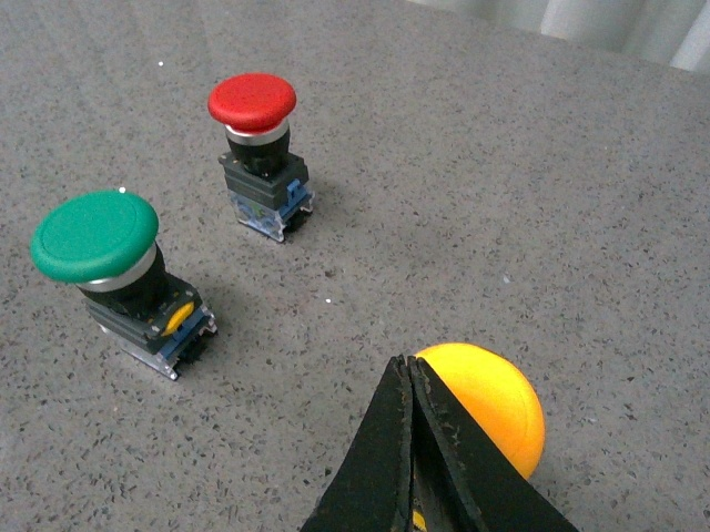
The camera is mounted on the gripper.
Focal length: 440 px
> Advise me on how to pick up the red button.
Grip its dark body from the sides.
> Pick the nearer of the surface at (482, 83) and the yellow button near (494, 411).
yellow button near (494, 411)
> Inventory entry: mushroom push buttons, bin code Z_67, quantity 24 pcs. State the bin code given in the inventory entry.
Z_67
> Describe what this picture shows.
A dark gripper reaches over a speckled grey surface holding a green, a red and a partly hidden yellow-orange mushroom-style button.
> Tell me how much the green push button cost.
Can't tell from the photo.
